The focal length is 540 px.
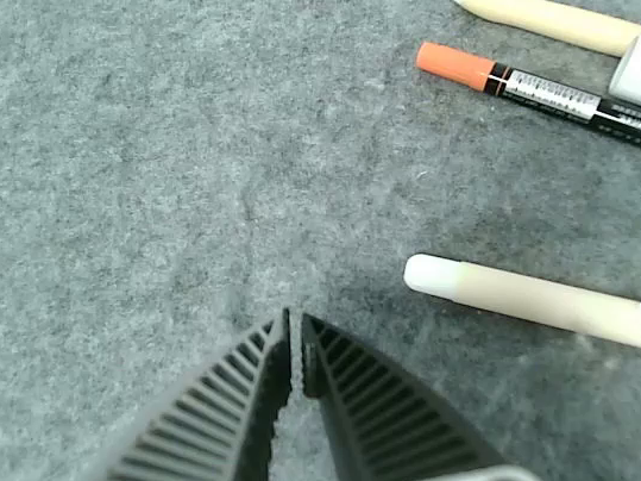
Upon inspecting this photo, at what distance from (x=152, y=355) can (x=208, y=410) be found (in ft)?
0.265

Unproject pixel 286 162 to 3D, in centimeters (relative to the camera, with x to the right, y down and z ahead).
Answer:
(-1.2, -2.7, 18.6)

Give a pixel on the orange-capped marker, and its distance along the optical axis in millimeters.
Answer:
(526, 82), 173 millimeters

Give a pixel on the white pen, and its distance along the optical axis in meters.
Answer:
(550, 306), 0.147 meters

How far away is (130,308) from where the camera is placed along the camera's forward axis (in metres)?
0.176

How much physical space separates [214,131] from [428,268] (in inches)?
3.61

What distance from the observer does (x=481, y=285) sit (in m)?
0.152

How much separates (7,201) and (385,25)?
151 millimetres

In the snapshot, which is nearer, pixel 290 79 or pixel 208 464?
pixel 208 464

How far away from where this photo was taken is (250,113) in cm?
19.4

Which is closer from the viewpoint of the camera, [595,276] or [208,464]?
[208,464]

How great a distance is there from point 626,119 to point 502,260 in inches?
2.25

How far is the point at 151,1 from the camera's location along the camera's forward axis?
0.713 ft

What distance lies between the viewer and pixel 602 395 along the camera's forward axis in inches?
5.81

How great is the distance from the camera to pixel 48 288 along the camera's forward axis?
0.599 ft

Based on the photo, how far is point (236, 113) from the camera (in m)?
0.195

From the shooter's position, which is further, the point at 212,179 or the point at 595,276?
the point at 212,179

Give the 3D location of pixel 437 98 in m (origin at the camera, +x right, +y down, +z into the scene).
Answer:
(0.040, -0.049, 0.185)

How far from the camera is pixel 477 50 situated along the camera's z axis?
18.9 cm
